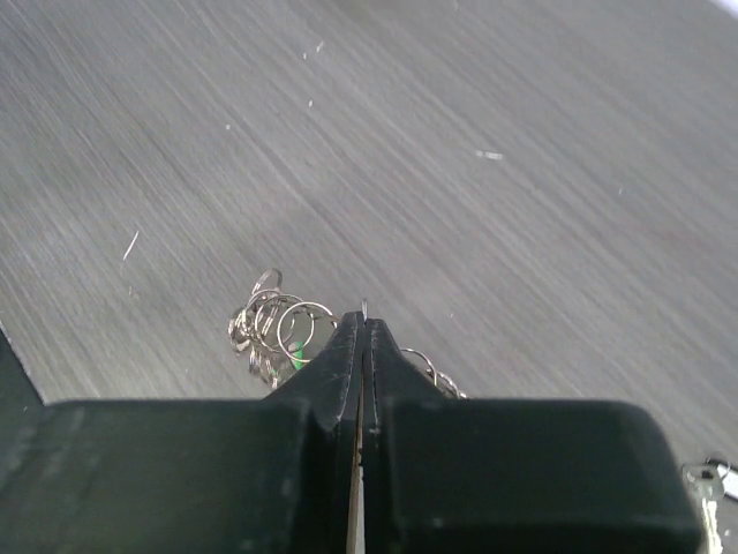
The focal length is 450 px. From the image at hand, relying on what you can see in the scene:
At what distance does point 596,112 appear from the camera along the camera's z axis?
401mm

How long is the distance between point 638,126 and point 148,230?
421 millimetres

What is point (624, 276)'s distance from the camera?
0.344 metres

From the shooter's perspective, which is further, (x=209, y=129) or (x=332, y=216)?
(x=209, y=129)

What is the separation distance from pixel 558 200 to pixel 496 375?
0.156m

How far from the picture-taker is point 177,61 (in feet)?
1.301

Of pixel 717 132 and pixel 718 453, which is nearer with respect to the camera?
pixel 718 453

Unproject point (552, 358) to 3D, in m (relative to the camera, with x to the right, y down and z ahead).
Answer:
(0.129, 0.058, 0.318)

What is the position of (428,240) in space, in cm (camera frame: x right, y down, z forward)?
(4.4, -2.7, 34.6)

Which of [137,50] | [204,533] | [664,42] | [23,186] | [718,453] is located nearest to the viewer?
[204,533]

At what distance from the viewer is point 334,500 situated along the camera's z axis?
0.203 feet

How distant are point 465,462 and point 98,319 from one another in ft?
1.120

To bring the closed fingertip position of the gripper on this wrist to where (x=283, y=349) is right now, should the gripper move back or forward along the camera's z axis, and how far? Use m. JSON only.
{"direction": "forward", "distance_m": 0.158}

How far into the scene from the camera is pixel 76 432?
0.033 meters

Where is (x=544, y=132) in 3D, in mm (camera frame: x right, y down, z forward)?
(151, -125, 390)

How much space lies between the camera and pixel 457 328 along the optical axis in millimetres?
322

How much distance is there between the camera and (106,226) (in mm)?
337

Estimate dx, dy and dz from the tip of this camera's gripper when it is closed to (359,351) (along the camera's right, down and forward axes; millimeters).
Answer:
(0, 1, -37)

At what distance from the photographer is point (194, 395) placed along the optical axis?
296 mm

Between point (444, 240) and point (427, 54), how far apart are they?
7.49 inches

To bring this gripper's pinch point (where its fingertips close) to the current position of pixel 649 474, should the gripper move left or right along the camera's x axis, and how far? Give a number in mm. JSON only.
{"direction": "right", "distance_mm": 22}

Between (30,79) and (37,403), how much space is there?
10.93 inches

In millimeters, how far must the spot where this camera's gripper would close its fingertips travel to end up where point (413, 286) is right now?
186

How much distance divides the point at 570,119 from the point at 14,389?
0.472 meters

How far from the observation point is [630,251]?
1.154 ft

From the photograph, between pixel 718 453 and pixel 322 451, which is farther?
pixel 718 453

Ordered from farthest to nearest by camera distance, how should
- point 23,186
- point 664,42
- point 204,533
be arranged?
point 664,42, point 23,186, point 204,533
